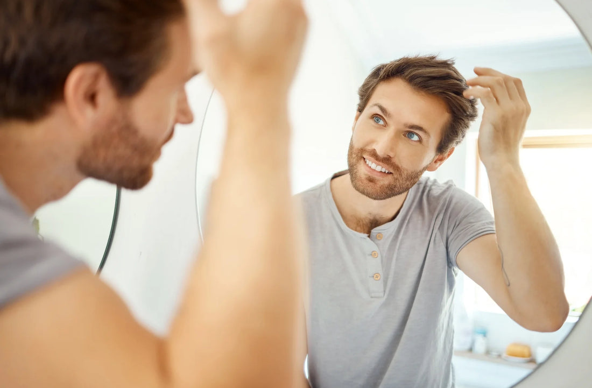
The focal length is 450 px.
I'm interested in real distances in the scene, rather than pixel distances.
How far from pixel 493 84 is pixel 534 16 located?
0.30 ft

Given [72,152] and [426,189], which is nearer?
[72,152]

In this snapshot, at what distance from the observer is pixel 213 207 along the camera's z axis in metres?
0.31

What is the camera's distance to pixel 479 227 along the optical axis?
478 millimetres

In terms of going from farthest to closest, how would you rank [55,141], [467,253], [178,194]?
1. [178,194]
2. [467,253]
3. [55,141]

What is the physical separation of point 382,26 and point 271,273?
37 centimetres

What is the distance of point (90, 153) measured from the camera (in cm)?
42

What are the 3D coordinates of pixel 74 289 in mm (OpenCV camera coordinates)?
(-143, 61, 289)

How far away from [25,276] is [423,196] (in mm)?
379

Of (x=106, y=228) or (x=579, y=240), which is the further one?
(x=106, y=228)

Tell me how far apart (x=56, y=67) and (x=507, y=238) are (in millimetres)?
457

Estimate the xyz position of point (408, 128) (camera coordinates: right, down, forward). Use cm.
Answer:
(12, -7, 47)

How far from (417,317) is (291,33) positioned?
333mm

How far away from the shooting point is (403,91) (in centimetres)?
48

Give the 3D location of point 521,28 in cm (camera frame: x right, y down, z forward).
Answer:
(25, -18, 49)

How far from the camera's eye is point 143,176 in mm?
483

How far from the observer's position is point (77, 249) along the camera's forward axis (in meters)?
0.63

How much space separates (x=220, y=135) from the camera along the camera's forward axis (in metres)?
0.59

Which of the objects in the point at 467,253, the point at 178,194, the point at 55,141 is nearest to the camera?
the point at 55,141

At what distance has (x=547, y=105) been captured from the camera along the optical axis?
468mm

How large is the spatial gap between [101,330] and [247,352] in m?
0.09

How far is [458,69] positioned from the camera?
19.1 inches

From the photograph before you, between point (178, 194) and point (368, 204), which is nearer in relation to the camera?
point (368, 204)
